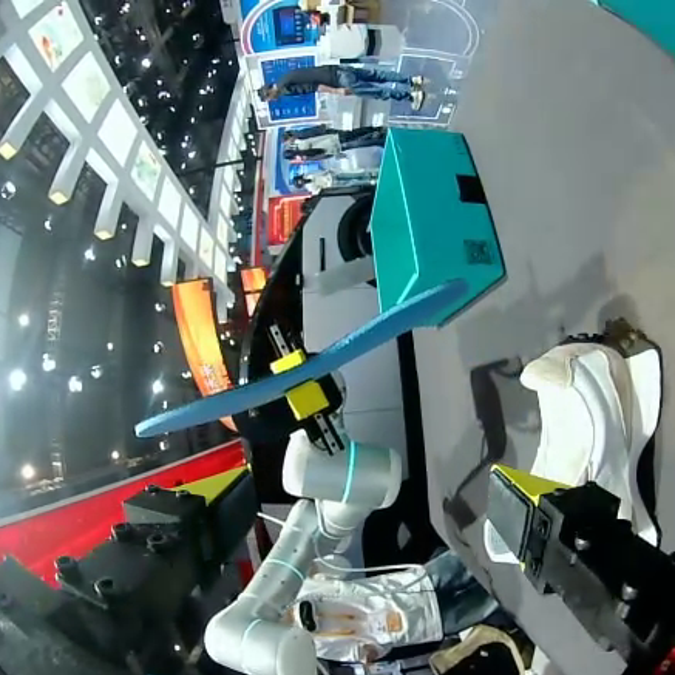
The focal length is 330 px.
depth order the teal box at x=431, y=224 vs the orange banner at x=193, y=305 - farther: orange banner
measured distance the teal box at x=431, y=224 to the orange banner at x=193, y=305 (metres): 7.403
